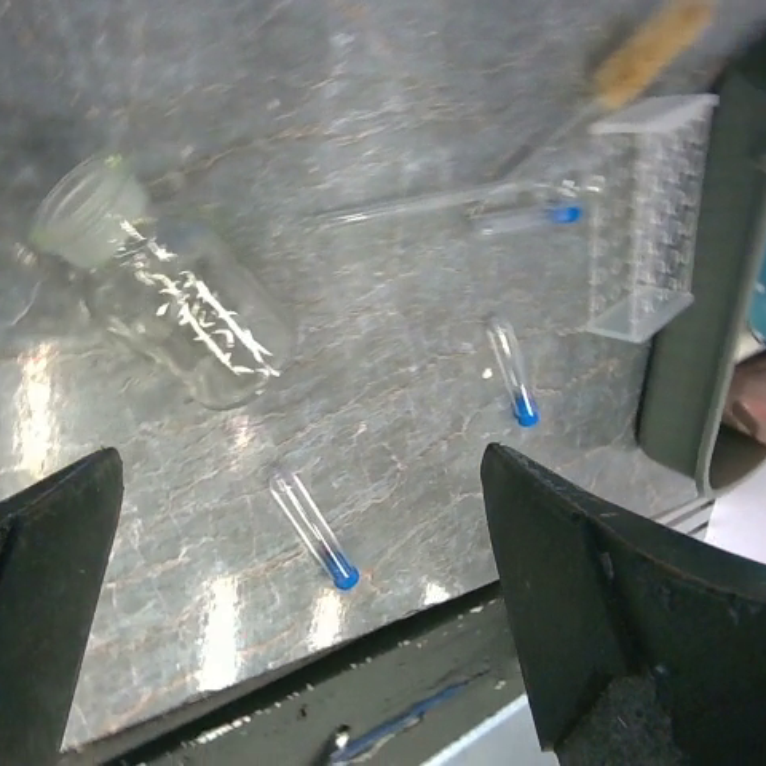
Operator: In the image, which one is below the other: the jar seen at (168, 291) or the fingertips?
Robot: In the image, the fingertips are below the jar seen at (168, 291).
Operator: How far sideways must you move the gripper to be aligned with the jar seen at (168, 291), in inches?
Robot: Just about 1.8 in left.
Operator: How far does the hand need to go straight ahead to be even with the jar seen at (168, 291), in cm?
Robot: Still 8.1 cm.
